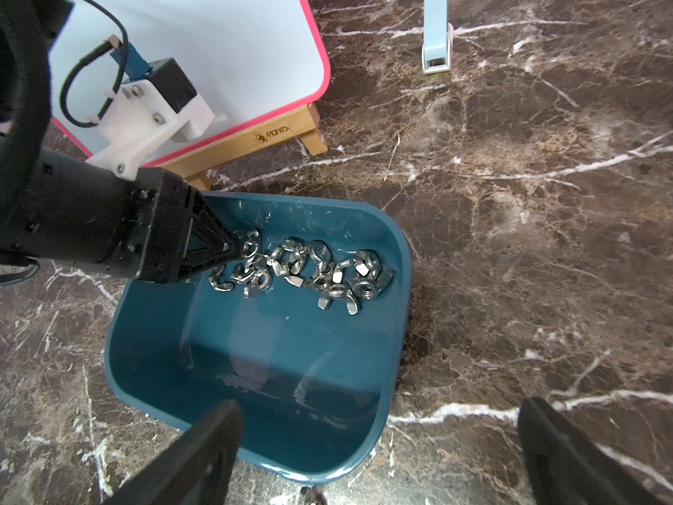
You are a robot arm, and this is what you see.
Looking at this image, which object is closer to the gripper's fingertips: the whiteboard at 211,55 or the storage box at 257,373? The storage box.
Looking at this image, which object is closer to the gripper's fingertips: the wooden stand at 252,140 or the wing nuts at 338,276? The wing nuts.
